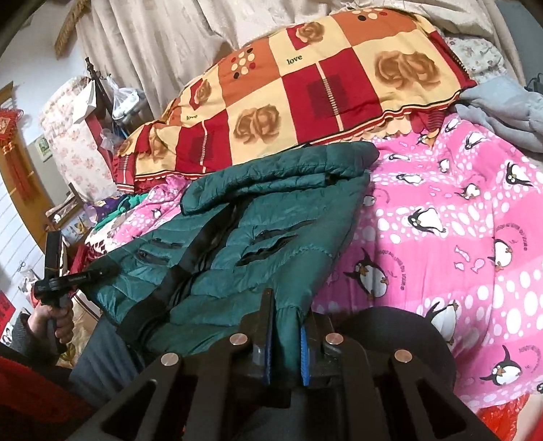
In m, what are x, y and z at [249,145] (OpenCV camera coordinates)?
(-0.080, -0.270, 0.768)

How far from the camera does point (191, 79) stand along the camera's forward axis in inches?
44.70

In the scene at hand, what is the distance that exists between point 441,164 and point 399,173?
114mm

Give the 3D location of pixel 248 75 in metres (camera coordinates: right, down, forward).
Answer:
(-0.092, -0.563, 0.731)

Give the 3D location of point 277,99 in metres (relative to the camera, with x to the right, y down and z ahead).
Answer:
(0.016, -0.420, 0.689)

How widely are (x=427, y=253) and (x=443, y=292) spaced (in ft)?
0.167

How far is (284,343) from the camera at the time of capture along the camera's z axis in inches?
3.13

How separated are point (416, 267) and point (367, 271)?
0.057 metres

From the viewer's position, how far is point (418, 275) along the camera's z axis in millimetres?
193

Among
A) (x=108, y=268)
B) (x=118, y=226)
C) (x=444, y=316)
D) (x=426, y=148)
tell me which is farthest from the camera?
(x=118, y=226)

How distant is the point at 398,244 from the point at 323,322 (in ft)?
0.639

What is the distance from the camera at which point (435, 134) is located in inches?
16.18

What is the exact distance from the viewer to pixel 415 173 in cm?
35.8

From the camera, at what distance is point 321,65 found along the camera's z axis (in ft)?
1.931

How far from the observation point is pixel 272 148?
71.8cm

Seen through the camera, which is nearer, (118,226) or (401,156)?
(401,156)

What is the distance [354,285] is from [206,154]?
81.2 cm

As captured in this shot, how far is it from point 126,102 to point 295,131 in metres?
1.274

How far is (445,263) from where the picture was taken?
0.598ft

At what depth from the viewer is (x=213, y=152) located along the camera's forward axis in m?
0.854

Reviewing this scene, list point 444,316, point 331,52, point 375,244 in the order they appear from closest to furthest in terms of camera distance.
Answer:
1. point 444,316
2. point 375,244
3. point 331,52

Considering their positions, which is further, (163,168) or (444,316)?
(163,168)

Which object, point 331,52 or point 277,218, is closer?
point 277,218
